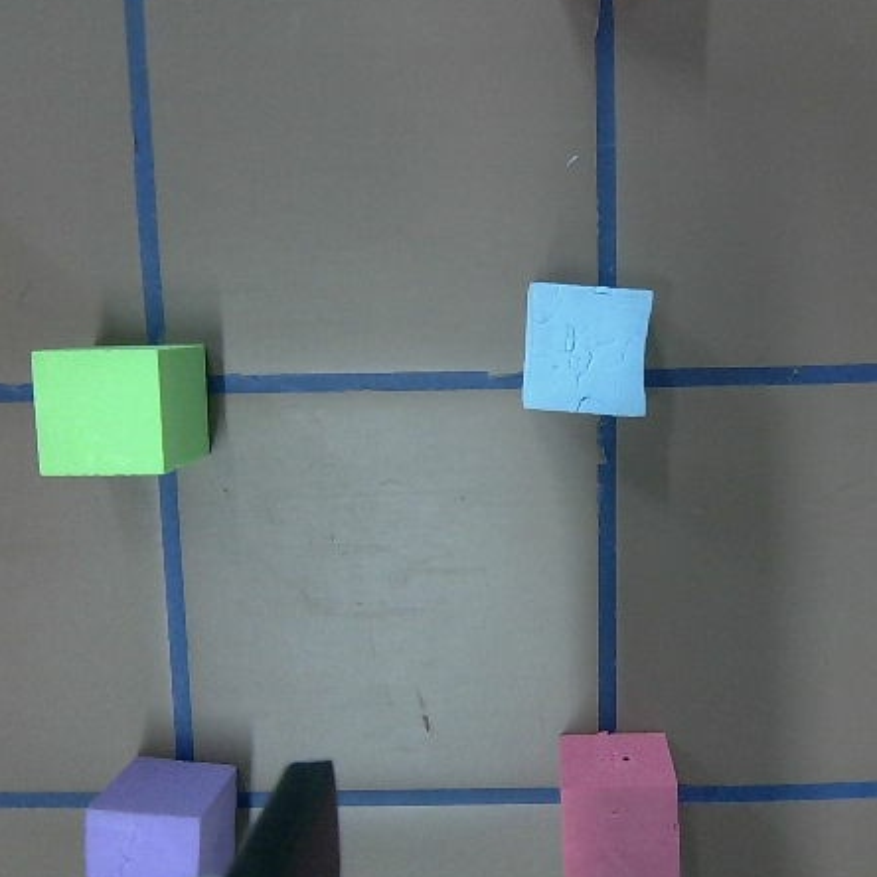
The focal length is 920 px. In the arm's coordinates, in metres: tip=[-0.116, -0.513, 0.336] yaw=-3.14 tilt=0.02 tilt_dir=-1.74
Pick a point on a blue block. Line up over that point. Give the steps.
Blue block: at (583, 330)
Where the gripper would land: (563, 497)
Gap right in the picture: about 0.010 m
Gap up in the picture: about 0.088 m
Picture right, in the arm's axes = (cos(yaw), sin(yaw)) = (cos(-3.14), sin(-3.14)) = (-1.000, -0.002)
Picture up, in the arm's axes = (-sin(yaw), cos(yaw)) = (0.002, -1.000)
Move = gap right * picture right + gap up * picture up = 0.010 * (-1.000, -0.002) + 0.088 * (0.002, -1.000) = (-0.010, -0.088) m
New position = tip + move = (-0.116, -0.513) + (-0.010, -0.088) = (-0.126, -0.601) m
Distance to move = sqrt((-0.010)^2 + (-0.088)^2) = 0.089 m
Lined up already (within 0.02 m)? 0.089 >= 0.02, so no
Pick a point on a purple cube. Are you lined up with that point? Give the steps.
Purple cube: at (162, 824)
Where the gripper would land: (563, 497)
Gap right in the picture: about -0.209 m
Gap up in the picture: about -0.158 m
Picture right, in the arm's axes = (cos(yaw), sin(yaw)) = (cos(-3.14), sin(-3.14)) = (-1.000, -0.002)
Picture up, in the arm's axes = (-sin(yaw), cos(yaw)) = (0.002, -1.000)
Move = gap right * picture right + gap up * picture up = -0.209 * (-1.000, -0.002) + (-0.158) * (0.002, -1.000) = (0.209, 0.158) m
New position = tip + move = (-0.116, -0.513) + (0.209, 0.158) = (0.093, -0.355) m
Distance to move = sqrt(0.209^2 + 0.158^2) = 0.262 m
Lined up (within 0.02 m)? 0.262 >= 0.02, so no
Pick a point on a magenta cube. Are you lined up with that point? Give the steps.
Magenta cube: at (619, 781)
Where the gripper would land: (563, 497)
Gap right in the picture: about 0.025 m
Gap up in the picture: about -0.141 m
Picture right, in the arm's axes = (cos(yaw), sin(yaw)) = (cos(-3.14), sin(-3.14)) = (-1.000, -0.002)
Picture up, in the arm's axes = (-sin(yaw), cos(yaw)) = (0.002, -1.000)
Move = gap right * picture right + gap up * picture up = 0.025 * (-1.000, -0.002) + (-0.141) * (0.002, -1.000) = (-0.025, 0.141) m
New position = tip + move = (-0.116, -0.513) + (-0.025, 0.141) = (-0.141, -0.372) m
Distance to move = sqrt((-0.025)^2 + 0.141^2) = 0.143 m
Lined up (within 0.02 m)? 0.143 >= 0.02, so no
